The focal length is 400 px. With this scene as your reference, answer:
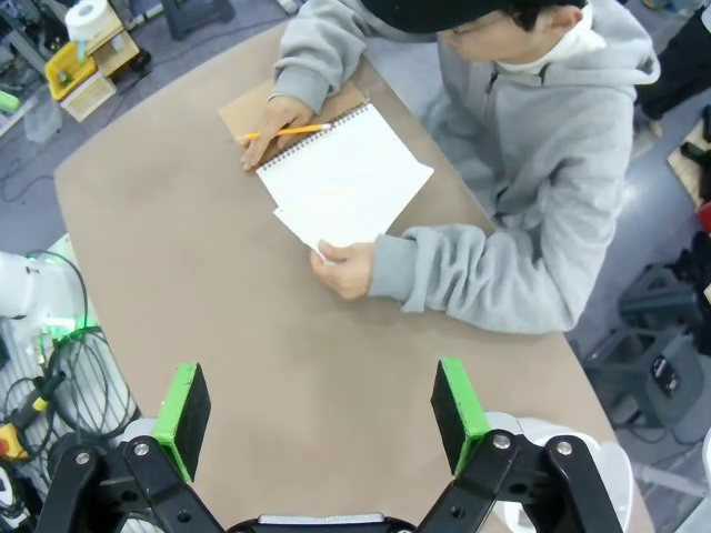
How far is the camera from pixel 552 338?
0.54 metres

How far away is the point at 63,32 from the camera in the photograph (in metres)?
1.45

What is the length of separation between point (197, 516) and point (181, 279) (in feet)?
1.78

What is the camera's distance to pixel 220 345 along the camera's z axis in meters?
0.54

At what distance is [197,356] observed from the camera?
54.0 centimetres

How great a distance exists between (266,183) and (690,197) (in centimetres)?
209.7

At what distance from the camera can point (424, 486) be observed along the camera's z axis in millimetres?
507

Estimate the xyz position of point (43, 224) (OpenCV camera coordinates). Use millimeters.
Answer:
(-1457, -239, 1483)

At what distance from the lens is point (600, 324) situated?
1436 mm

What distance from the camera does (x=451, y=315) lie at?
50.4cm

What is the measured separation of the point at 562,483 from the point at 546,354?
51.8cm

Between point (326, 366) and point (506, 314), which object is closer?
point (506, 314)

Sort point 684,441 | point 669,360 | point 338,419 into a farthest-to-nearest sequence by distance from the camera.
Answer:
point 684,441 → point 669,360 → point 338,419

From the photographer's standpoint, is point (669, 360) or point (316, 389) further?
point (669, 360)

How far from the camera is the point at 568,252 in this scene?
47.2 cm

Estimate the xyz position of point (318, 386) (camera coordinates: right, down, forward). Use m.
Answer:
(-0.051, 0.150, 0.533)

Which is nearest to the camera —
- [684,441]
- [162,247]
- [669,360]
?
[162,247]

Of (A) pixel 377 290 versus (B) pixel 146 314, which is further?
(B) pixel 146 314

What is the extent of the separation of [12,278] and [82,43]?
140.9 cm

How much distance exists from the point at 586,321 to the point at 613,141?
123.4 cm

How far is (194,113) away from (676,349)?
145.9 cm

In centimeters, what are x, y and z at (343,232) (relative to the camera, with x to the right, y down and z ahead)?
(-1.7, -6.1, 56.9)

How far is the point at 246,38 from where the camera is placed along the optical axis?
5.364 feet
